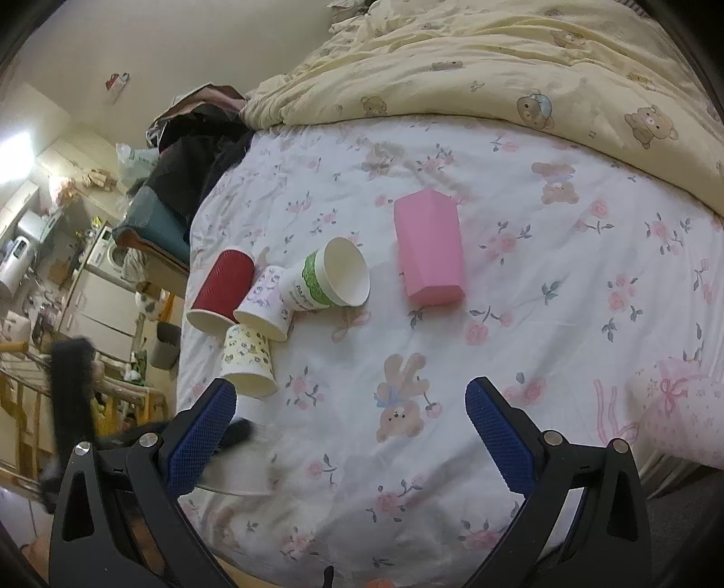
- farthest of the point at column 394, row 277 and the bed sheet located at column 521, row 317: the point at column 394, row 277
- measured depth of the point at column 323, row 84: 471 mm
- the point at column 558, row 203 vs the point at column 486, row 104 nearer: the point at column 558, row 203
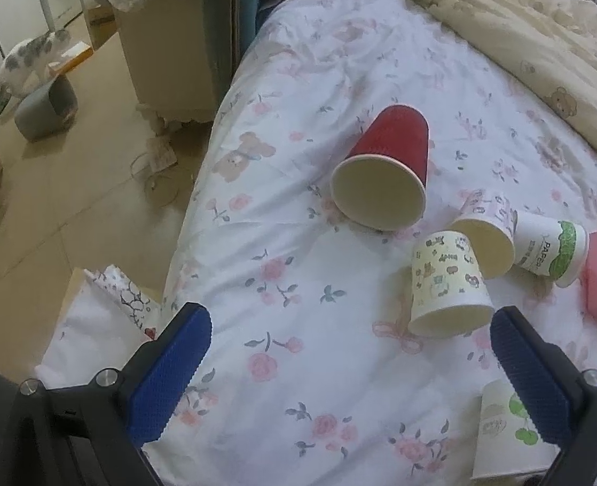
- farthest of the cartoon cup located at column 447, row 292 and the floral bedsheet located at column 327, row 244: the floral bedsheet
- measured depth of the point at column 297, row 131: 337 mm
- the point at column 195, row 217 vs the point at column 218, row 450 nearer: the point at column 218, row 450
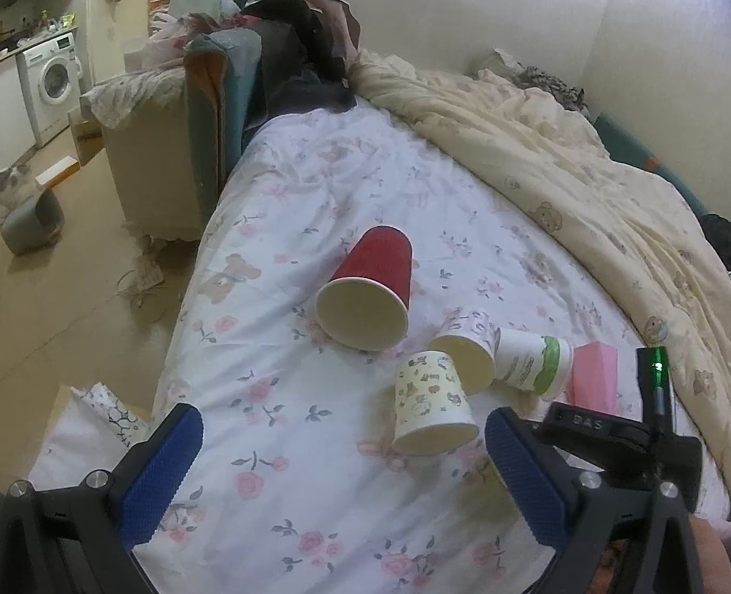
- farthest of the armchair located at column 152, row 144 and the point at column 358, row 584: the armchair located at column 152, row 144
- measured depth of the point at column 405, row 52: 1235 mm
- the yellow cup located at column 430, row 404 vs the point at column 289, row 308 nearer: the yellow cup located at column 430, row 404
